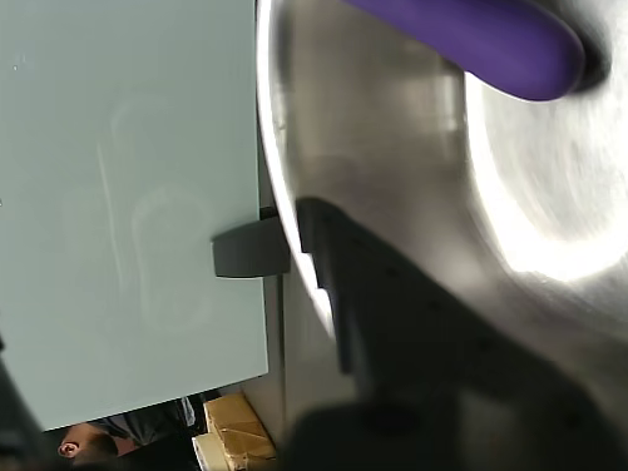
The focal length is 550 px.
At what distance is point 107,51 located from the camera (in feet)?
1.215

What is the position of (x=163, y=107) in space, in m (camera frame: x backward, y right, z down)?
(-0.407, -0.119, -0.103)

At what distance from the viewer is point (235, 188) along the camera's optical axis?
1.511ft

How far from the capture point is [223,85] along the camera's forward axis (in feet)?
1.381

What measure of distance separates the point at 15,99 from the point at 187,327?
0.265 meters

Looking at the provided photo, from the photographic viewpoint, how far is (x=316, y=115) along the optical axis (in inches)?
8.84

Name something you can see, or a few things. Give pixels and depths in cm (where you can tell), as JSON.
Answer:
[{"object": "pan floor", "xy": [598, 222], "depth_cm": 19.1}, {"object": "brinjal", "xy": [461, 16]}]

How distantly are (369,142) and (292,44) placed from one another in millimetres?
54

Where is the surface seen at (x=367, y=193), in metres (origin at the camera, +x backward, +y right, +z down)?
(-0.231, 0.023, -0.018)

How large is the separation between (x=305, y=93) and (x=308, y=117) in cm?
1.0

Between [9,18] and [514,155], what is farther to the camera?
[9,18]

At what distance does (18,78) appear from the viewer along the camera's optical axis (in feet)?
1.136

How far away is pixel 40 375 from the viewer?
0.447 metres

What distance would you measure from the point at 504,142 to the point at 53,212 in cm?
34.4

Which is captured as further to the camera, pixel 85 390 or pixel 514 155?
pixel 85 390

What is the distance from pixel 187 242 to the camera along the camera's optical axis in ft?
1.514

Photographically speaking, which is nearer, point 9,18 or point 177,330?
point 9,18

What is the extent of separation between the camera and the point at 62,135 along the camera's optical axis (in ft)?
1.246
